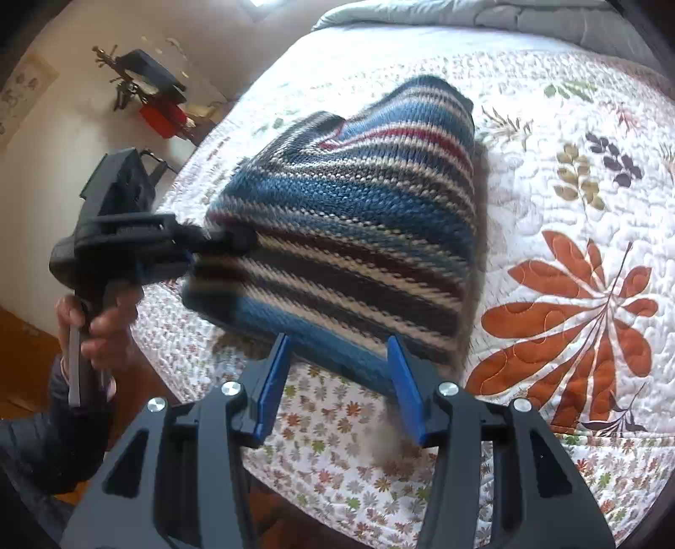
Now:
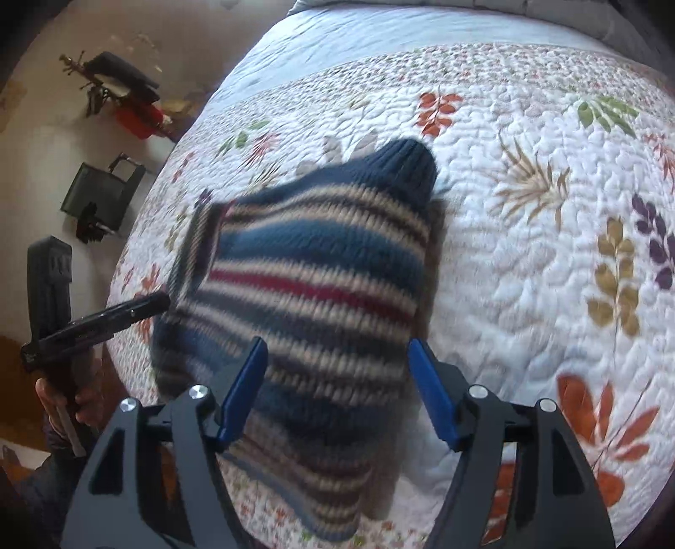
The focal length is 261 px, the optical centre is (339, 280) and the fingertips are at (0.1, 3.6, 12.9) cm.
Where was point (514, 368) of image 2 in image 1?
[504, 225]
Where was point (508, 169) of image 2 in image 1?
[487, 122]
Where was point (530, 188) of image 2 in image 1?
[502, 131]
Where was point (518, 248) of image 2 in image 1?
[495, 159]
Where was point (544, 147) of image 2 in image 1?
[514, 110]
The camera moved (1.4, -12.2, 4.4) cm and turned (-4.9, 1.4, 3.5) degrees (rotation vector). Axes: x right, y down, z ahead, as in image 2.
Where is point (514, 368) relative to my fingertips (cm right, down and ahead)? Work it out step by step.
Same point in image 1: (504, 225)
Lens distortion: too large to triangulate
Depth by eye ≈ 13.2 cm
Right of the camera ≈ 11.1 cm
Down from the camera ≈ 5.6 cm
Offset = (right, down, depth) - fingertips = (11.1, 5.6, 13.2) - (0.1, 3.6, 12.9) = (11.0, 2.0, 0.3) cm
Is that point where the fingertips would close? no
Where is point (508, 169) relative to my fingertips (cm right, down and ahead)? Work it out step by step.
Same point in image 1: (487, 122)
Lens distortion: too large to triangulate
Depth by eye ≈ 17.1 cm
Right of the camera ≈ 14.2 cm
Down from the camera ≈ -9.3 cm
Offset = (right, down, depth) - fingertips = (14.2, -9.3, 17.1) - (0.1, 3.6, 12.9) = (14.1, -12.9, 4.2) cm
Is that point where the fingertips would close? no
